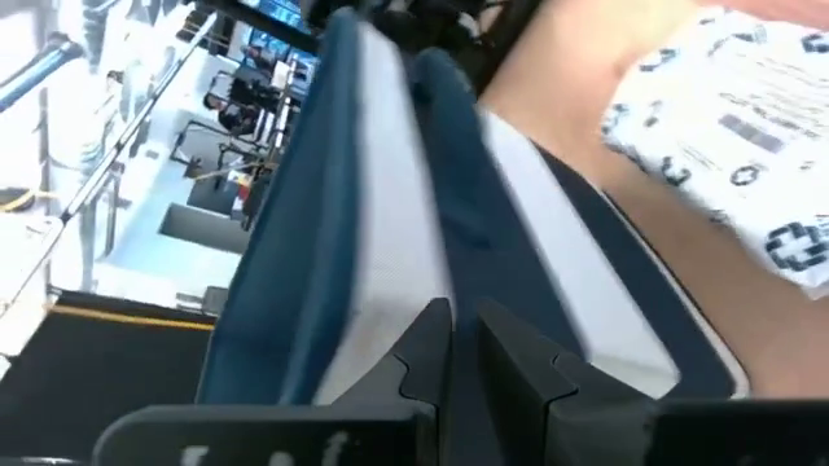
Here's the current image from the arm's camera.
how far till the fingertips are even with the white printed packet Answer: 0.155 metres
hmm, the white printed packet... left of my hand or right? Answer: right
